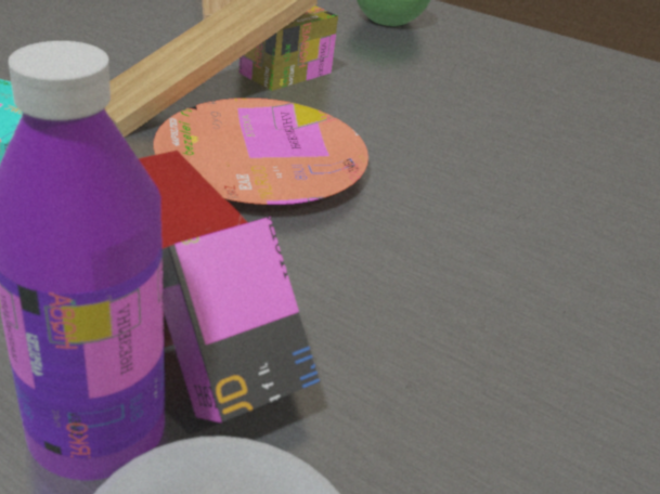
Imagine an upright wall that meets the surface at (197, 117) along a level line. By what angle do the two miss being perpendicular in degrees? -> 23
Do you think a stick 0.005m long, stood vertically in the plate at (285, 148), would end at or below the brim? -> Yes
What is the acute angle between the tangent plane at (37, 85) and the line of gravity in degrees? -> 0
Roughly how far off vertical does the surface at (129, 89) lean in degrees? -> 71
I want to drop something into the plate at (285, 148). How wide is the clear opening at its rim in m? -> 0.145
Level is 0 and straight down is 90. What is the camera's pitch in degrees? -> 36
